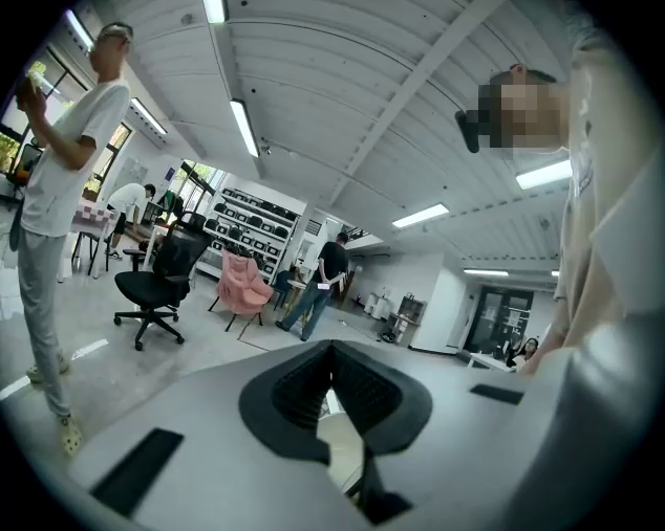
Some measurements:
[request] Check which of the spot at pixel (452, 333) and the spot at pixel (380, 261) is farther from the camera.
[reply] The spot at pixel (380, 261)
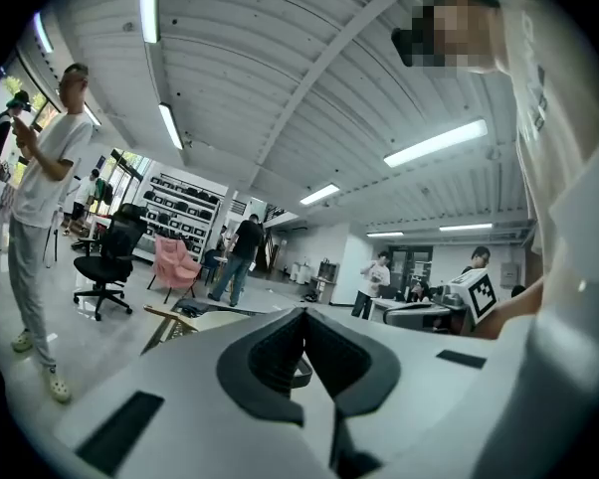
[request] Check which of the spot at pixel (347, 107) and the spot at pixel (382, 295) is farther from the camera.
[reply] The spot at pixel (382, 295)
